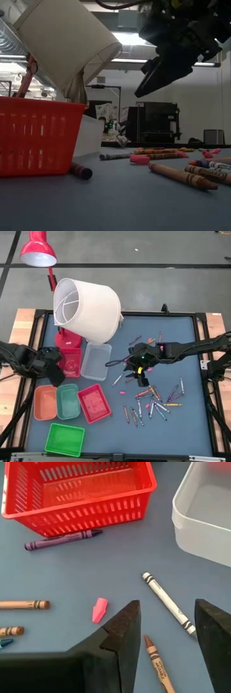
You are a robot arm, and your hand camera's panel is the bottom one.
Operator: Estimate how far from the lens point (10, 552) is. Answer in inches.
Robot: Around 10.6 in.
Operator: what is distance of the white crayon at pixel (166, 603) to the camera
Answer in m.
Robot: Depth: 0.206 m.
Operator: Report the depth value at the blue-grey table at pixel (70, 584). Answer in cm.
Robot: About 24.0 cm.
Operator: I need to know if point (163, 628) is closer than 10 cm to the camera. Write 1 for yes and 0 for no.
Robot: 0
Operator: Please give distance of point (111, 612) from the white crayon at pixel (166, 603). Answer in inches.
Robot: Approximately 2.3 in.
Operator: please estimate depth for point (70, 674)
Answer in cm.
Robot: Depth: 3.7 cm.
